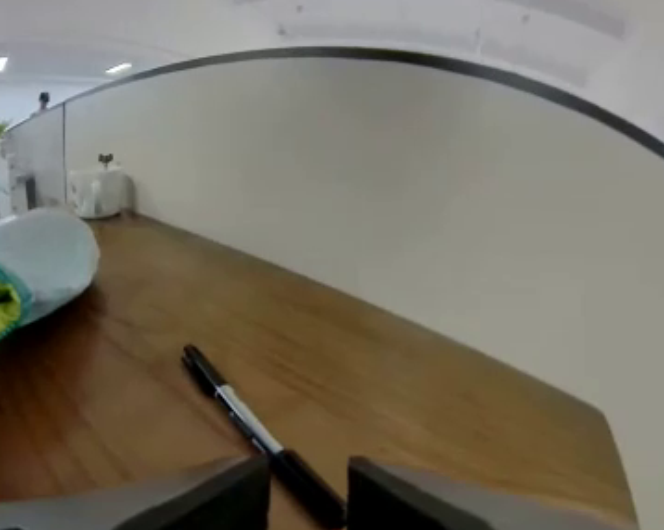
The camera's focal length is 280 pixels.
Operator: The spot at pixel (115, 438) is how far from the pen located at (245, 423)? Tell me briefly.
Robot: Somewhere around 7.3cm.
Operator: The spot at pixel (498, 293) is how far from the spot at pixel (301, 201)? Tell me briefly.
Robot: Somewhere around 23.5cm.
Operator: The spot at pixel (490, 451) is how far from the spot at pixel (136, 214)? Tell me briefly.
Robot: Somewhere around 63.4cm.
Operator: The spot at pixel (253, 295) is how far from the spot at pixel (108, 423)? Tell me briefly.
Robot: Somewhere around 18.2cm.
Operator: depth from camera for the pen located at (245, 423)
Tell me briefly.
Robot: Roughly 13.2cm.
